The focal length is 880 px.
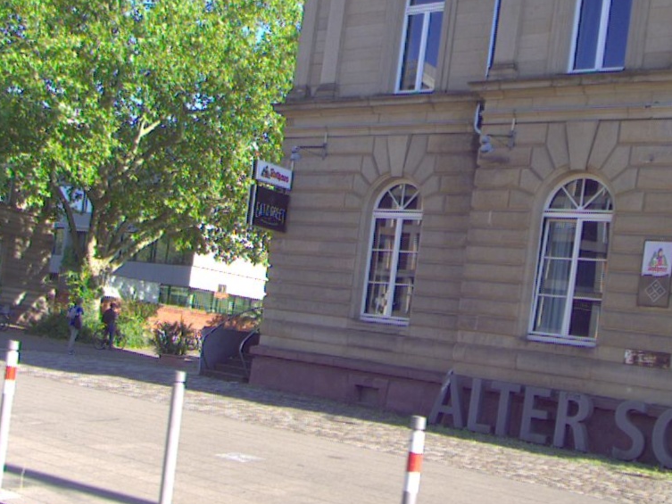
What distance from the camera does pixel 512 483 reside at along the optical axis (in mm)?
9658

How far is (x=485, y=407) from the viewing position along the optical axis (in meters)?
14.8

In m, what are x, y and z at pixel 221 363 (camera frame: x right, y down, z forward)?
(-2.60, 2.49, 20.56)

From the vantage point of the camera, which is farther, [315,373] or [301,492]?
[315,373]

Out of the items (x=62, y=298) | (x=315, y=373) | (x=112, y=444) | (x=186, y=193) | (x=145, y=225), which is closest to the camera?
(x=112, y=444)

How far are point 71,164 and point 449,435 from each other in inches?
947

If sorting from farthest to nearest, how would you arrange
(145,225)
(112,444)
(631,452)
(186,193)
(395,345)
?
(145,225) → (186,193) → (395,345) → (631,452) → (112,444)

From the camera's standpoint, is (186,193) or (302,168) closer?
(302,168)

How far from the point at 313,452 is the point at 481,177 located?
22.4 ft

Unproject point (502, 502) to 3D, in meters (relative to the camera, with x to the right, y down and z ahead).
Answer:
(1.66, 2.39, 8.44)

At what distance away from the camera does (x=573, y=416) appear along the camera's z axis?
45.0ft

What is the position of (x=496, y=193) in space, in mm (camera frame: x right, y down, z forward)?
(2815, -986, 15395)

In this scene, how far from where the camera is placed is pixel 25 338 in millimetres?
38089

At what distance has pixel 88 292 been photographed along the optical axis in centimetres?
4079

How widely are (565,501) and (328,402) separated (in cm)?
912

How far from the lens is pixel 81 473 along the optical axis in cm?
795

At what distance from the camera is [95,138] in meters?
35.1

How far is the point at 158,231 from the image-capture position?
48458 mm

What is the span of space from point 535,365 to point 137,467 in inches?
308

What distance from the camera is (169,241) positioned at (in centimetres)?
4865

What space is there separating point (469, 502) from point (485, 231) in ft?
25.3

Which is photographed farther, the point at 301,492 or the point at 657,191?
the point at 657,191

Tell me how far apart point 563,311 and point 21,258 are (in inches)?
1403
